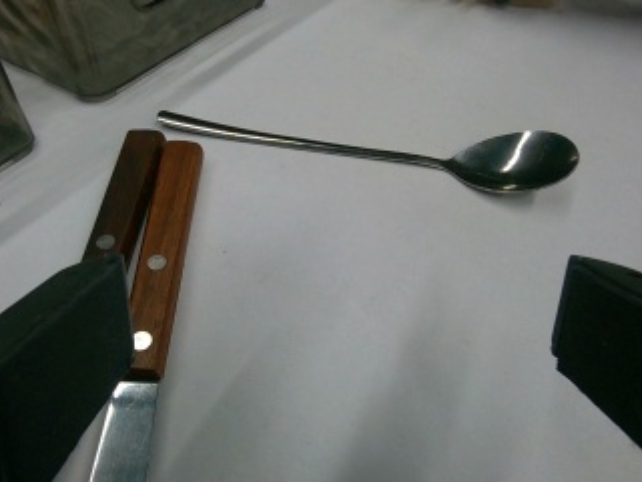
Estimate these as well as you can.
Is the brown wooden handle seen at (153, 290)'s width under 0.03 meters?
a. Yes
b. No

a.

Could you tell me how far apart the spoon seen at (516, 163) and the brown wooden handle seen at (153, 290) really are?
a. 0.23 meters
b. 0.16 meters

b.

